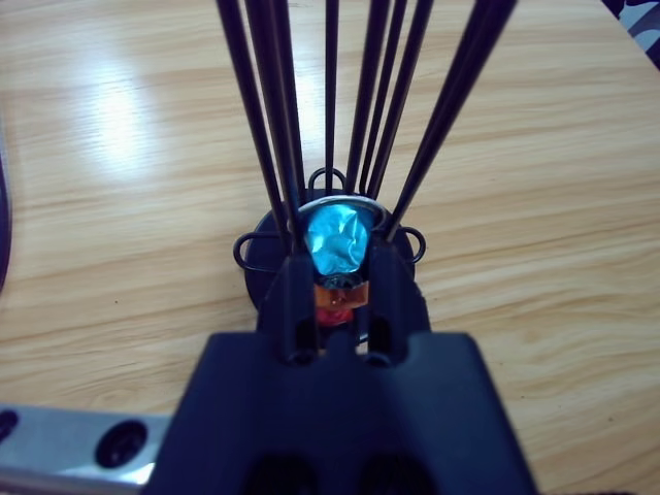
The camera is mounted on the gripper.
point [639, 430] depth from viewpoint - 18.0 cm
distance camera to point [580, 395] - 18.6 cm
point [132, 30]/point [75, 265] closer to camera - point [75, 265]
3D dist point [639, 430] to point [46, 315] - 36.9 cm
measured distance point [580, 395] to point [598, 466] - 4.0 cm
